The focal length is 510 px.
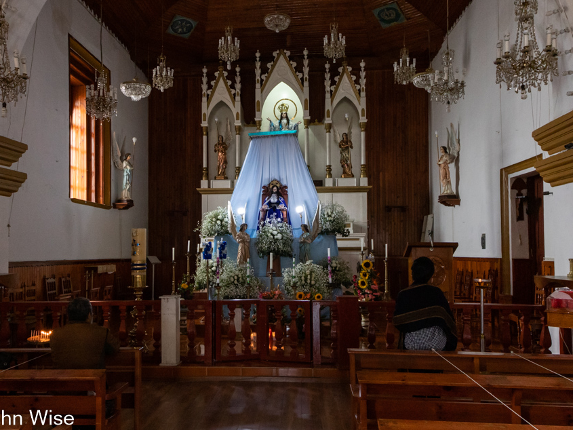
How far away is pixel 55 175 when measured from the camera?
8.09 metres

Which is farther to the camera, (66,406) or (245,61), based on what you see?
(245,61)

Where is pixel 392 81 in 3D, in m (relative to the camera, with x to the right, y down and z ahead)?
(2.53, -3.20, 12.23)

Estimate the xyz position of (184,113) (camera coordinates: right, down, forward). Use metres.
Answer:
(-2.52, -2.49, 12.52)

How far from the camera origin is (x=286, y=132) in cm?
953

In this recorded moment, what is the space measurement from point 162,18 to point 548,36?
8157 millimetres

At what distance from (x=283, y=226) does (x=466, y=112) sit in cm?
421

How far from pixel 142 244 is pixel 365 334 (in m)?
3.38

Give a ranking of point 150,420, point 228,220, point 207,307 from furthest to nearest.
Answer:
1. point 228,220
2. point 207,307
3. point 150,420

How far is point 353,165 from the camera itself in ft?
39.4

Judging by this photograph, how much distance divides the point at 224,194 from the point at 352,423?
826cm

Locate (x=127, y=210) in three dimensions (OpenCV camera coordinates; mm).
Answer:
(-3498, -97, 11219)

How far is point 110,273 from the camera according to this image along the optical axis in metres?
9.84

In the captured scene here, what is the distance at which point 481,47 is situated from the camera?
871cm

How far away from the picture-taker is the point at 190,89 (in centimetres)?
1257

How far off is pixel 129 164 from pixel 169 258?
2695 millimetres

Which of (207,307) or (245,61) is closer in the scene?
(207,307)

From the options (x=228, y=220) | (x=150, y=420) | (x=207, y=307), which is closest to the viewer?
(x=150, y=420)

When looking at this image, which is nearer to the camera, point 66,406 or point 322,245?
point 66,406

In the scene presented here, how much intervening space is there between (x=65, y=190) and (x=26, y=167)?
4.07 feet

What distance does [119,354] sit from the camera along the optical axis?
147 inches

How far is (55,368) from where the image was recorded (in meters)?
3.39

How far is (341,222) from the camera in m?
8.90
